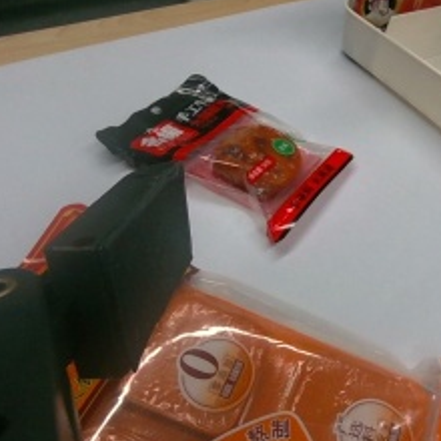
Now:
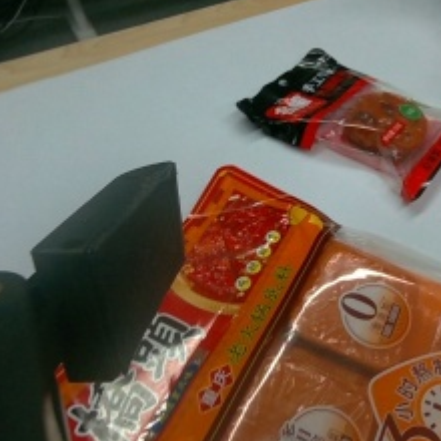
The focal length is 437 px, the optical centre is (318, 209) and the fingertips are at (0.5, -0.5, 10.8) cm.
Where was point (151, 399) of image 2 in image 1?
out of view
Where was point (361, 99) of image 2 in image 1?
[235, 131]
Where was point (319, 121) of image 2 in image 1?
[187, 154]
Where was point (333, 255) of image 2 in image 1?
[179, 307]
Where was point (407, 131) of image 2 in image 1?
[277, 167]
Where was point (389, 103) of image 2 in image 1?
[263, 136]
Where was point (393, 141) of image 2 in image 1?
[261, 178]
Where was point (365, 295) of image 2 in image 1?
[208, 351]
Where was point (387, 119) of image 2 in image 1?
[258, 154]
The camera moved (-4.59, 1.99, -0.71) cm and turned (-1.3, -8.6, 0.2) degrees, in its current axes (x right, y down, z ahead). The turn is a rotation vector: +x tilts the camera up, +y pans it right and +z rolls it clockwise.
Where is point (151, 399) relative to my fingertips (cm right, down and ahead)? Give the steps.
In image 1: out of view, so can't triangulate
Estimated depth ≈ 20.0 cm
Right of the camera = (x - centre x) · depth / focal length = (151 - 318) · 20.0 / 437 = -7.6 cm
Down from the camera = (y - centre y) · depth / focal length = (399 - 209) · 20.0 / 437 = 8.7 cm
From the fingertips = (right, down, depth) - fingertips = (-7.6, 8.7, 20.0) - (0.5, -0.5, 10.8) = (-8.1, 9.2, 9.2) cm
Would the fingertips close on that exact spot? no
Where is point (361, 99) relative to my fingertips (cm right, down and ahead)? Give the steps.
In image 1: (235, 131)
Lens distortion: small
Without the rotation = (235, 131) rotated by (1.3, 8.6, -0.2) degrees = (301, 122)
Disparity in x = 301 - 361 = -60 px
Pixels from centre = 301 - 318 = -17 px
Depth = (focal length · move right - pixels from centre · move ahead) / disparity = (437 · (-4.59) - (-17) · (-0.71)) / (-60) = (-2005.83 - 12.07) / (-60) = -2017.9 / (-60) = 33.6 cm
Right of the camera = (x - centre x) · depth / focal length = (361 - 318) · 33.6 / 437 = 3.3 cm
Down from the camera = (y - centre y) · depth / focal length = (99 - 209) · 33.6 / 437 = -8.5 cm
From the fingertips = (right, down, depth) - fingertips = (3.3, -8.5, 33.6) - (0.5, -0.5, 10.8) = (2.8, -8.0, 22.8) cm
Would the fingertips close on that exact spot? no
